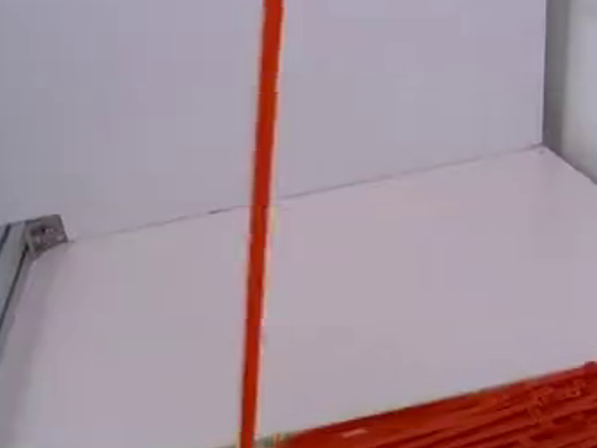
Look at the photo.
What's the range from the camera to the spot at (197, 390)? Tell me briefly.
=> About 565 millimetres from the camera.
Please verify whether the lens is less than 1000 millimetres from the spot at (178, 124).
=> yes
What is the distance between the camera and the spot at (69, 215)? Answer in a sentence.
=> It's 824 millimetres away.
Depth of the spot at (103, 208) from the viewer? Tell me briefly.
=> 826 millimetres or so.
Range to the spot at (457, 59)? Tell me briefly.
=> About 829 millimetres.
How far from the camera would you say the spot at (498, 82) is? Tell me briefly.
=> Maybe 853 millimetres.
